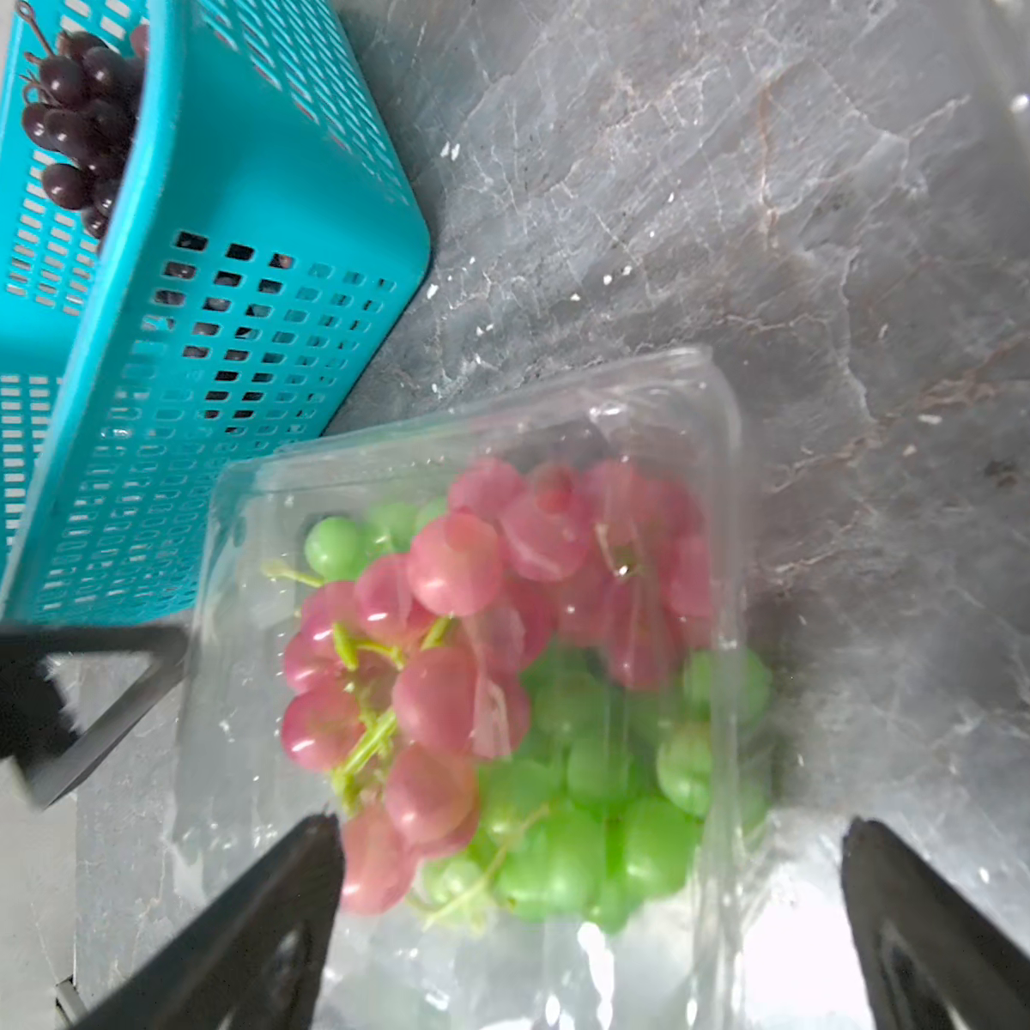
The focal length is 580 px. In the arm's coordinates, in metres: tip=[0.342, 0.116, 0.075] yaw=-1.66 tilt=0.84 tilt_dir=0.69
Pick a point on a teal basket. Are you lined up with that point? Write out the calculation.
Teal basket: pixel (163, 352)
Spot straight below the gripper: (764, 750)
Offset right in the image ≈ -0.162 m
Offset up in the image ≈ 0.107 m
Image right, in the arm's axes = (cos(yaw), sin(yaw)) = (cos(-1.66), sin(-1.66)) = (-0.089, -0.996)
Image up, in the arm's axes = (-sin(yaw), cos(yaw)) = (0.996, -0.089)
Move = offset right * image right + offset up * image up = -0.162 * (-0.089, -0.996) + 0.107 * (0.996, -0.089) = (0.121, 0.152) m
Goal = tip + move = (0.342, 0.116) + (0.121, 0.152) = (0.463, 0.268) m
Distance to move = sqrt(0.121^2 + 0.152^2) = 0.194 m
Lined up (within 0.02 m)? 0.194 >= 0.02, so no
